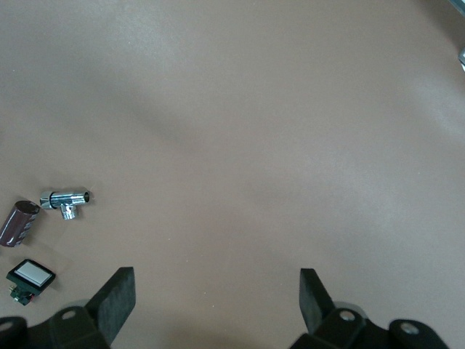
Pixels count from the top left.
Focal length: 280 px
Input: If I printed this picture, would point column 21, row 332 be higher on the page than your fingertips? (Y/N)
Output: N
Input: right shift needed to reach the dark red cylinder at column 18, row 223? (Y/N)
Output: N
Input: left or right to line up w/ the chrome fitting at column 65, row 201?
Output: left
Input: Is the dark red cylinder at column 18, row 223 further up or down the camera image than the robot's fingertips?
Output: up
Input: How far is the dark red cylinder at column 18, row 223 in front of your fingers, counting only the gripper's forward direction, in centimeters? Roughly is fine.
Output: 21 centimeters
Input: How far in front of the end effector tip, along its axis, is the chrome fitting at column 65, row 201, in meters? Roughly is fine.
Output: 0.22 meters
